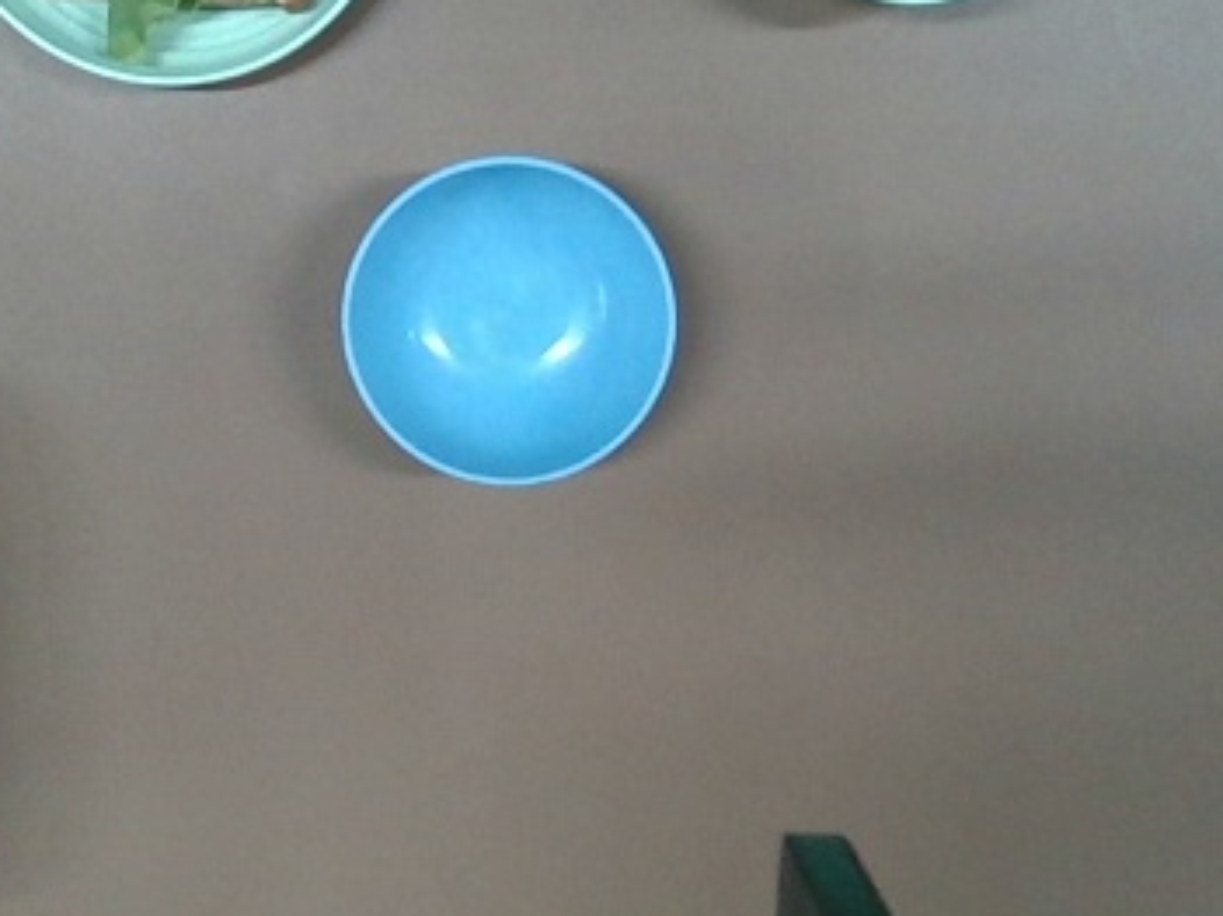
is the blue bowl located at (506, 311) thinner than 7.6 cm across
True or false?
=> false
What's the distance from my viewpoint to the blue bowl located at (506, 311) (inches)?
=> 23.5 in
